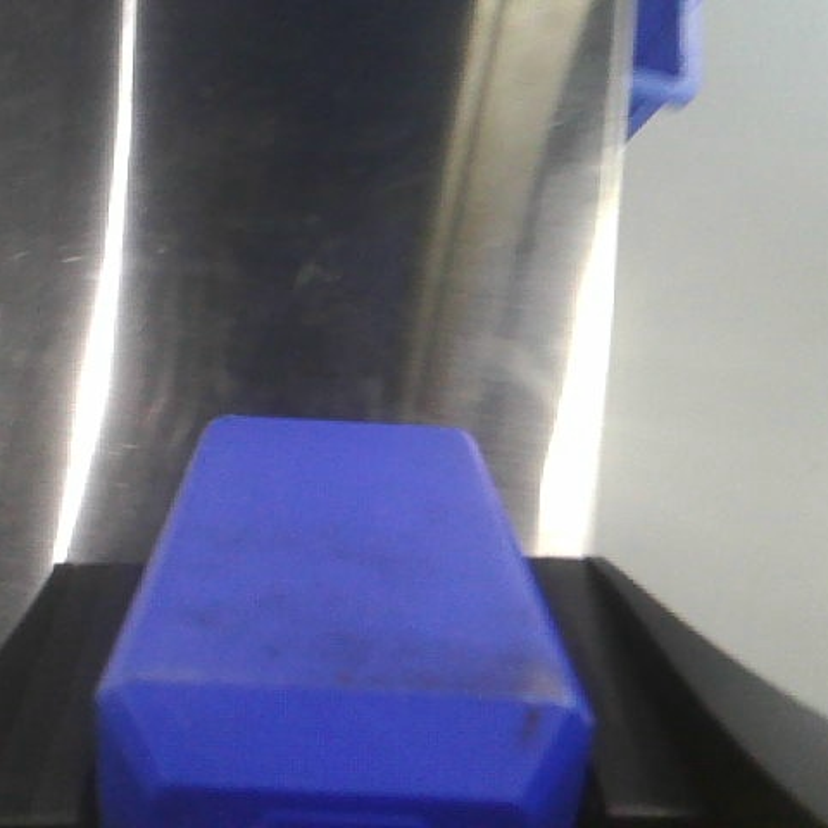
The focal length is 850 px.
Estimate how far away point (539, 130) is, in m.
0.293
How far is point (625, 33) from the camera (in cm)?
31.6
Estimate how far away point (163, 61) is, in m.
0.299
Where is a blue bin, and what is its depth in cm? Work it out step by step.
Pixel: (338, 656)
Opposite edges: (126, 622), (551, 622)
Size in pixels = 551 - 126 = 425 px
Actual size: about 4.0 cm
Distance from the camera = focal length * actual size / size in pixels = 850 * 4.0 / 425 = 8.0 cm
